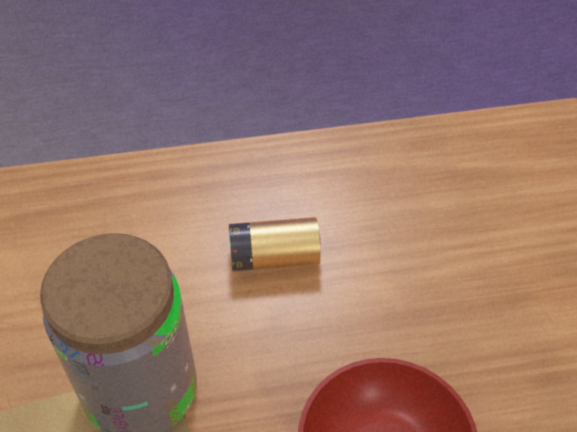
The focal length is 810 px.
Operator: Is the jar near (x=120, y=333) or is the battery near (x=275, y=243) the farther one from the camera?
Robot: The battery.
Operator: is pixel (x=175, y=394) nearer to camera compared to pixel (x=4, y=32)
(yes/no)
Robot: Yes.
Operator: i need the depth for pixel (x=63, y=286)
(Unit: inches)
Robot: Approx. 16.4 inches.
